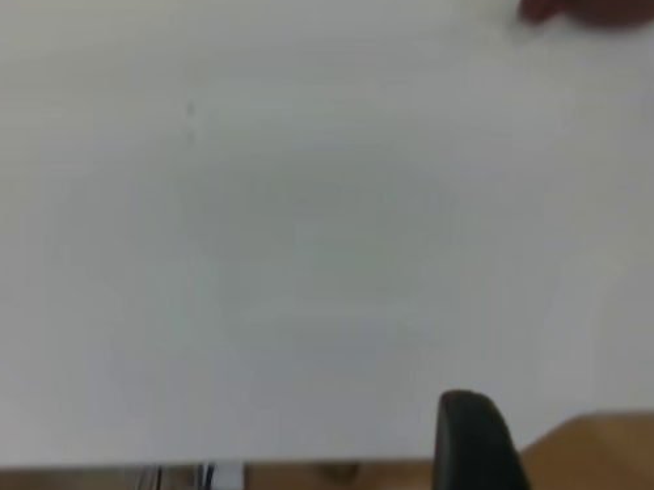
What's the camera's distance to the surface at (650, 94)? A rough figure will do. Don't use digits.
five hundred nineteen millimetres
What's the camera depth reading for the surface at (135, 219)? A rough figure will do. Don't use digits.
five hundred thirteen millimetres
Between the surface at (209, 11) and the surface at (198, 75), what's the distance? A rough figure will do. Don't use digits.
fifty millimetres
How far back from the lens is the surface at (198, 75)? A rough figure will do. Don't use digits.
five hundred forty-three millimetres
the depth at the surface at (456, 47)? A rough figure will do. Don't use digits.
five hundred thirty-eight millimetres
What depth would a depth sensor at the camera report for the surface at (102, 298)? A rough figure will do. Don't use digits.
four hundred ninety-eight millimetres
